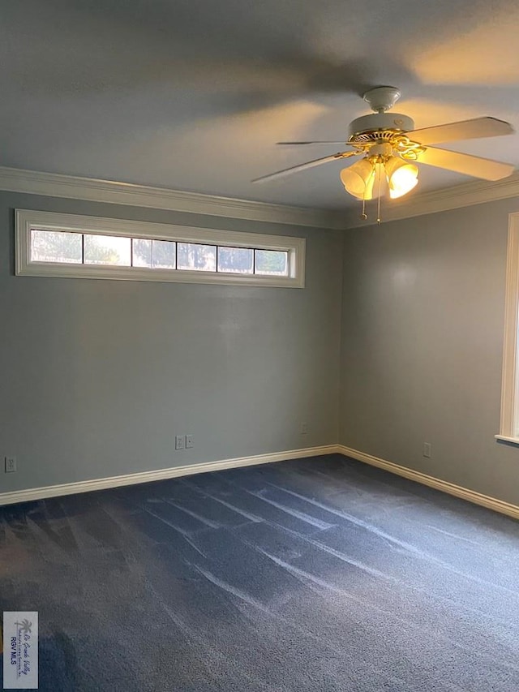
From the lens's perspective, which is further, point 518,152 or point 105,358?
point 105,358

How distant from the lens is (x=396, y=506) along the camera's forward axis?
13.5 ft

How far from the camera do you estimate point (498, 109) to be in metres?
2.64

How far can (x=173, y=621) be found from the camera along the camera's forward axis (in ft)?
8.33

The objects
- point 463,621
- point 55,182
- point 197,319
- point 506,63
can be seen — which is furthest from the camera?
point 197,319

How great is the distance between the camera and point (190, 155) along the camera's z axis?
11.2 ft

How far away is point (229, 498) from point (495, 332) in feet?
7.87

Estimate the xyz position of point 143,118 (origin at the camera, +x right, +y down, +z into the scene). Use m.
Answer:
(-0.59, -1.17, 2.74)

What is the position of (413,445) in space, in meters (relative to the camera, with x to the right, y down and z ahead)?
(1.38, 0.89, 4.77)

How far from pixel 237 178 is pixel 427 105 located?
172 centimetres

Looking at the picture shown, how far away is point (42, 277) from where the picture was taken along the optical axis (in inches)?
160

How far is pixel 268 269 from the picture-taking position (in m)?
5.18

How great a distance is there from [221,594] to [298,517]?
114 cm

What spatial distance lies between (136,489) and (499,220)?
352 cm

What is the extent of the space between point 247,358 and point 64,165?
89.9 inches

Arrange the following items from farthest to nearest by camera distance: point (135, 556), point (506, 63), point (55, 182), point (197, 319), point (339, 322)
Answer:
point (339, 322)
point (197, 319)
point (55, 182)
point (135, 556)
point (506, 63)

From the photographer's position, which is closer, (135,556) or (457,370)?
(135,556)

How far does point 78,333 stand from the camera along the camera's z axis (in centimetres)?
423

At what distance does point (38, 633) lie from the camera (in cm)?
242

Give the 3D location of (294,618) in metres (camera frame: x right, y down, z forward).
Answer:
(0.17, 1.31, 2.58)

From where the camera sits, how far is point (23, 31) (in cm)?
188

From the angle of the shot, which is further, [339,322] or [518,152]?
[339,322]

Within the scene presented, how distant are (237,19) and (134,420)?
11.0ft
